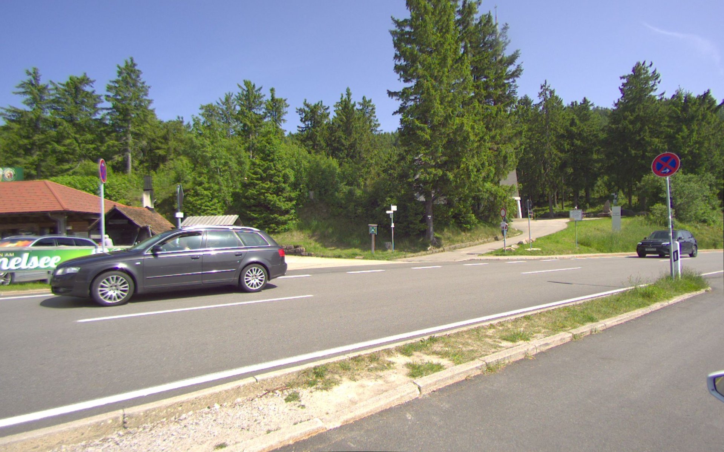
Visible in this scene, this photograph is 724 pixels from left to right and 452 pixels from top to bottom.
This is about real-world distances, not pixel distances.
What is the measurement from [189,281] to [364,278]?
15.3 ft

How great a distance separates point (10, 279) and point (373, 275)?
30.6 feet

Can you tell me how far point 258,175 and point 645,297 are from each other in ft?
87.1

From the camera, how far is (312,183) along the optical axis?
31.5 m

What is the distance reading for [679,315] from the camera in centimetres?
645

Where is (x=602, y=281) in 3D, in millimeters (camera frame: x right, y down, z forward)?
(6446, 1379, 10069)

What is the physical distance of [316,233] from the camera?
28.8m

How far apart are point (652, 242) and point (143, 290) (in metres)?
26.2

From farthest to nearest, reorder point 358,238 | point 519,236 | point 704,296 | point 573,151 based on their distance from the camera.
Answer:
point 573,151 > point 519,236 > point 358,238 > point 704,296

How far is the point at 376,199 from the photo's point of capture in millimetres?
31273

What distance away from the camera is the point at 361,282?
9613 millimetres

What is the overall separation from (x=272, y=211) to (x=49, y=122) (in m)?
44.6

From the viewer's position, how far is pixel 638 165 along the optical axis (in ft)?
177

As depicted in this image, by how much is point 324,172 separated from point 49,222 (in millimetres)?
19985

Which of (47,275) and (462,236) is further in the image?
(462,236)

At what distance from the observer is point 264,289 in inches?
327

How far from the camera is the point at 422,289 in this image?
8586 mm

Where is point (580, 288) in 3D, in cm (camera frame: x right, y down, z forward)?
(512, 137, 883)

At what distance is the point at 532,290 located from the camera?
27.8 feet

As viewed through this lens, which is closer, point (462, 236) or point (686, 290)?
point (686, 290)

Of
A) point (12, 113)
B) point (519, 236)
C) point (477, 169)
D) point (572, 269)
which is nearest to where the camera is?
point (572, 269)

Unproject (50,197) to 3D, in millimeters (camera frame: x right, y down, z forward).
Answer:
(-20760, -2000, 24525)
